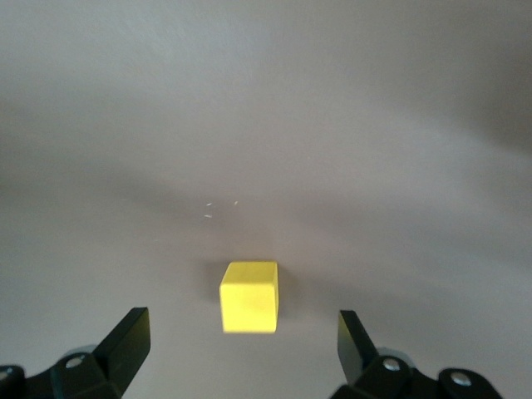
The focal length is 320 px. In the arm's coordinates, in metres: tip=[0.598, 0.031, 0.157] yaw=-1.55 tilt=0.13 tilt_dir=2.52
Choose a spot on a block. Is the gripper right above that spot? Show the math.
Block: at (248, 287)
Going straight down, the gripper lands at: (268, 224)
Gap right in the picture ≈ -0.015 m
Gap up in the picture ≈ -0.043 m
Picture right, in the arm's axes = (cos(yaw), sin(yaw)) = (cos(-1.55), sin(-1.55)) = (0.021, -1.000)
Picture up, in the arm's axes = (-sin(yaw), cos(yaw)) = (1.000, 0.021)
Move = gap right * picture right + gap up * picture up = -0.015 * (0.021, -1.000) + (-0.043) * (1.000, 0.021) = (-0.043, 0.014) m
Target = tip + move = (0.598, 0.031) + (-0.043, 0.014) = (0.555, 0.045) m
Distance to move = sqrt((-0.043)^2 + 0.014^2) = 0.045 m
Lined up (within 0.02 m)? 0.045 >= 0.02, so no
